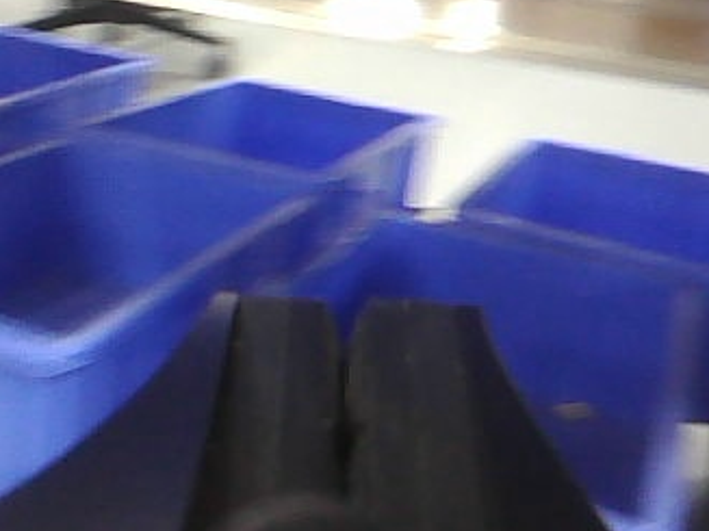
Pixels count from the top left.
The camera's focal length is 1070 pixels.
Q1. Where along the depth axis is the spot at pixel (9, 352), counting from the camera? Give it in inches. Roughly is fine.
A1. 34 inches

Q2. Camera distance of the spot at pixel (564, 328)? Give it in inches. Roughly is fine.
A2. 46 inches

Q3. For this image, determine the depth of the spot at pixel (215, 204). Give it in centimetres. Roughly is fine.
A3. 132 centimetres

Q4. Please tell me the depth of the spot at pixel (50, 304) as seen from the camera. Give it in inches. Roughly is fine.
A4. 53 inches

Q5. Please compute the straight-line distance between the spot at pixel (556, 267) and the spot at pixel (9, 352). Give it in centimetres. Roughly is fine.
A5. 59 centimetres

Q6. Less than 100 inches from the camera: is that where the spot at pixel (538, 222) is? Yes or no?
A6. yes

